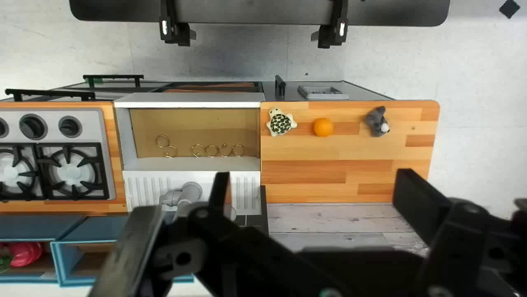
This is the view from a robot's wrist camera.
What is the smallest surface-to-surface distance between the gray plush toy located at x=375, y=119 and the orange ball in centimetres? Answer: Roughly 7.5 centimeters
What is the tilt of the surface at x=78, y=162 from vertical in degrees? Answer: Roughly 88 deg
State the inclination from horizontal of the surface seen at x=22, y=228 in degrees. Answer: Roughly 86 deg
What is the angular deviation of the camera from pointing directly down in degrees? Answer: Roughly 19 deg
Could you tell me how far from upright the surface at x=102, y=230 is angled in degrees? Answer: Roughly 4 deg
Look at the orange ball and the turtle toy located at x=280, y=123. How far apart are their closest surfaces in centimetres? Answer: Roughly 3.7 centimeters
